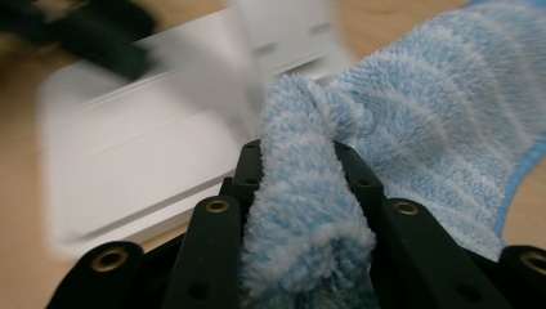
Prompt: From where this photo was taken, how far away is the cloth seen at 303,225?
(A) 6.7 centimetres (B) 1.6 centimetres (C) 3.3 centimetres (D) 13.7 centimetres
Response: A

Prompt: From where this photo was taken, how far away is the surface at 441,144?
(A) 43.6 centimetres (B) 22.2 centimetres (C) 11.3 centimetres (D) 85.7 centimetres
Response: C

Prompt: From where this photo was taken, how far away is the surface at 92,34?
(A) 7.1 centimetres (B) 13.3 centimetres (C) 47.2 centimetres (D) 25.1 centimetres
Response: B

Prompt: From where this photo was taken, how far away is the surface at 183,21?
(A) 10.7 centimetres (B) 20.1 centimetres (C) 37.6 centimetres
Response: B

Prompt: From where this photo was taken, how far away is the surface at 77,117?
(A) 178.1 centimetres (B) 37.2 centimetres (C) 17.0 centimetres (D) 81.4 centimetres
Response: C

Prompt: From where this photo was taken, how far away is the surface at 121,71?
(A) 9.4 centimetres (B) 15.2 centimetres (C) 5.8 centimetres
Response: B

